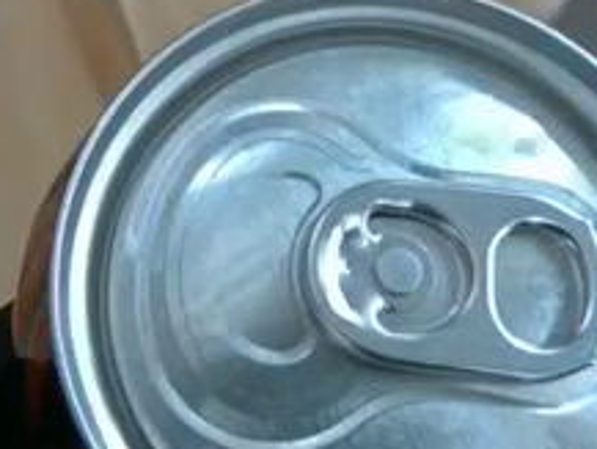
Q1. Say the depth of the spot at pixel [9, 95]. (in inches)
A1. 15.1 in.

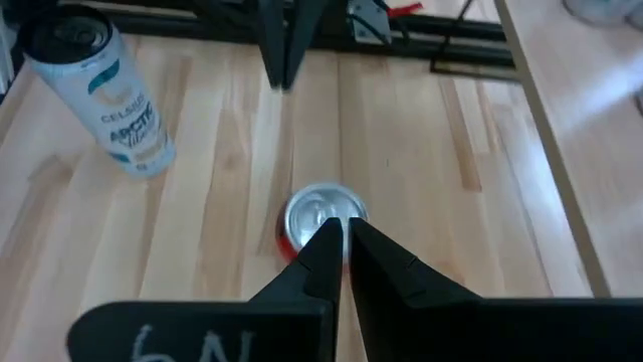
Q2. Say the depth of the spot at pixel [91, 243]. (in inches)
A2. 11.7 in.

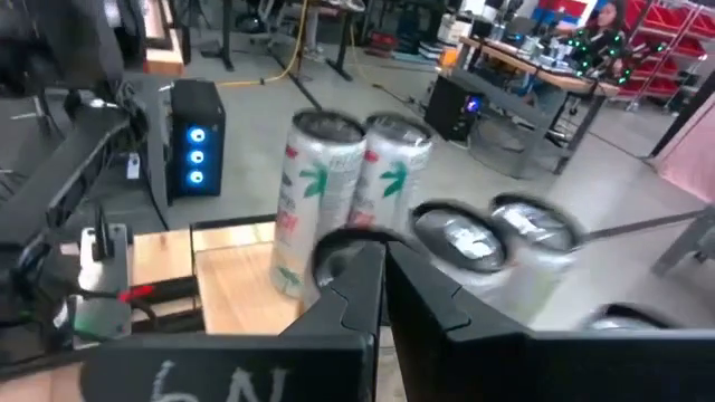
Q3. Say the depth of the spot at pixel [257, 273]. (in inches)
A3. 13.1 in.

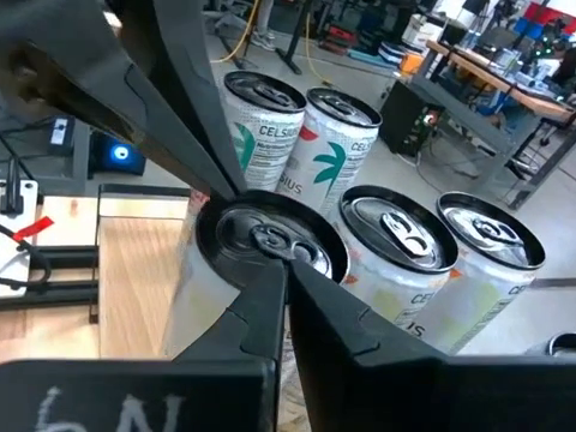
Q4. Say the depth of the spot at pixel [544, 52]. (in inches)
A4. 119.0 in.

